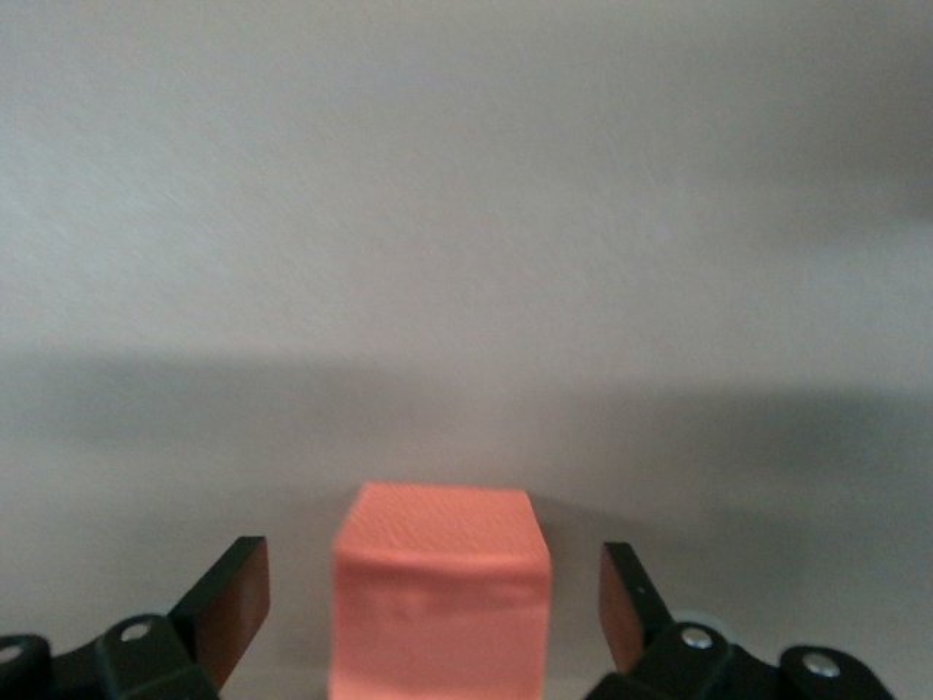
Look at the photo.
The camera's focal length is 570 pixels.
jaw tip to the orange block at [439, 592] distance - 0.014 m
